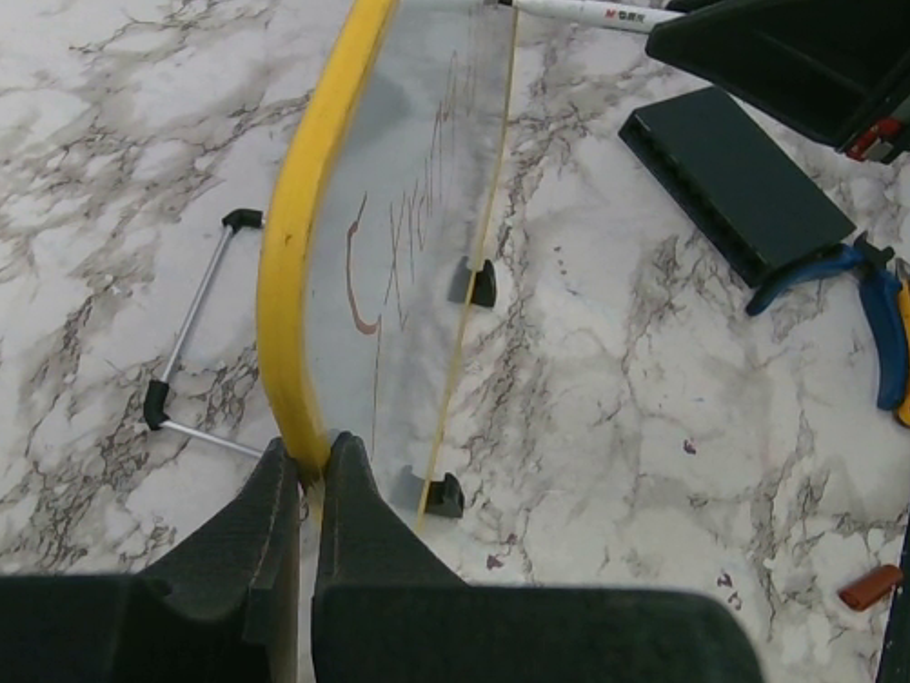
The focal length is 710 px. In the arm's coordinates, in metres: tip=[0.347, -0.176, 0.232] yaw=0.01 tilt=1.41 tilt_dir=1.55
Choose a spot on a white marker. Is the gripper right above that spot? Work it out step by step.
White marker: at (582, 8)
Spot straight below the gripper: (318, 455)
Gap right in the image ~ 0.106 m
Gap up in the image ~ 0.212 m
Image right, in the arm's axes = (cos(yaw), sin(yaw)) = (cos(0.01), sin(0.01)) = (1.000, 0.010)
Image up, in the arm's axes = (-sin(yaw), cos(yaw)) = (-0.010, 1.000)
Move = gap right * image right + gap up * image up = 0.106 * (1.000, 0.010) + 0.212 * (-0.010, 1.000) = (0.104, 0.213) m
Goal = tip + move = (0.347, -0.176) + (0.104, 0.213) = (0.451, 0.037) m
Distance to move = sqrt(0.104**2 + 0.213**2) = 0.237 m
Lined up (within 0.02 m)? 0.237 >= 0.02, so no
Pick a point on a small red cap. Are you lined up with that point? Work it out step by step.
Small red cap: at (867, 587)
Spot straight below the gripper: (318, 455)
Gap right in the image ~ 0.342 m
Gap up in the image ~ 0.036 m (as if seen from straight overhead; perspective puts the point's pixel below the landing spot)
Image right, in the arm's axes = (cos(yaw), sin(yaw)) = (cos(0.01), sin(0.01)) = (1.000, 0.010)
Image up, in the arm's axes = (-sin(yaw), cos(yaw)) = (-0.010, 1.000)
Move = gap right * image right + gap up * image up = 0.342 * (1.000, 0.010) + 0.036 * (-0.010, 1.000) = (0.342, 0.039) m
Goal = tip + move = (0.347, -0.176) + (0.342, 0.039) = (0.689, -0.137) m
Distance to move = sqrt(0.342**2 + 0.039**2) = 0.344 m
Lined up (within 0.02 m)? 0.344 >= 0.02, so no
